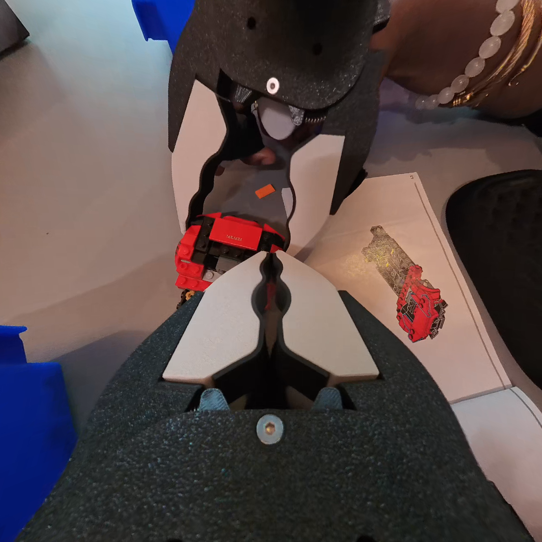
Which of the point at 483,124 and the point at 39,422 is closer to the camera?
the point at 39,422

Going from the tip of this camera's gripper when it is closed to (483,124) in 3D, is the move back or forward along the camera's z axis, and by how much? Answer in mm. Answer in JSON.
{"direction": "forward", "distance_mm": 90}

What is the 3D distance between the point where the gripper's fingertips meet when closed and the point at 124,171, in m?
0.150

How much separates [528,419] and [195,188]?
0.257 m

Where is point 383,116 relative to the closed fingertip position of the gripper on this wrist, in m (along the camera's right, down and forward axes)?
(0.113, -0.145, 0.083)

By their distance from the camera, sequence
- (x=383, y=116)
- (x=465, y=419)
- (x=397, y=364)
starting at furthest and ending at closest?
(x=383, y=116), (x=465, y=419), (x=397, y=364)

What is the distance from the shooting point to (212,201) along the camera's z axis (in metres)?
0.188

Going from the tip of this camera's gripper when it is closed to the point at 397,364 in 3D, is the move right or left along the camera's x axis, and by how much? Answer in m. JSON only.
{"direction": "right", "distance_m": 0.037}

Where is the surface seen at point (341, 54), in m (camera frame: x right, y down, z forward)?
(0.030, -0.091, 0.096)

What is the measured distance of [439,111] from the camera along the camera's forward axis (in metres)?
0.235

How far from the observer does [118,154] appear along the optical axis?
0.636ft

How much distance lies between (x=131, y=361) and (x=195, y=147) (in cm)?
11.7

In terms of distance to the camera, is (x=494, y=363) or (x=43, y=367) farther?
(x=494, y=363)

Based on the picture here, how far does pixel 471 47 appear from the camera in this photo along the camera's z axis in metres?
0.154

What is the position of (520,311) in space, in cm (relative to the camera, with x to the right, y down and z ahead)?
(18.0, 2.9, 16.4)

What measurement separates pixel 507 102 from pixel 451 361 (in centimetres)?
22.7

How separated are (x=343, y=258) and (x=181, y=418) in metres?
0.157

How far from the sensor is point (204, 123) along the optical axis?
124 mm

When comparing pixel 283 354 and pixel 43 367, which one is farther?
pixel 43 367

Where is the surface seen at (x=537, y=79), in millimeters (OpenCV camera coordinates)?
(210, -151, 179)

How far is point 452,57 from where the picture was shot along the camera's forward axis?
0.158m

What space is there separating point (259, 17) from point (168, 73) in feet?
0.595

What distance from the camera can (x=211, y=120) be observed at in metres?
0.123

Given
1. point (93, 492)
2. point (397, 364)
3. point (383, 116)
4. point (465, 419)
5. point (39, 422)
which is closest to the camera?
point (93, 492)

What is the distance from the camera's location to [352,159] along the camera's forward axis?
11.7cm

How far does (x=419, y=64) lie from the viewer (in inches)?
6.25

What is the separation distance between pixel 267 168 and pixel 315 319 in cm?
16.3
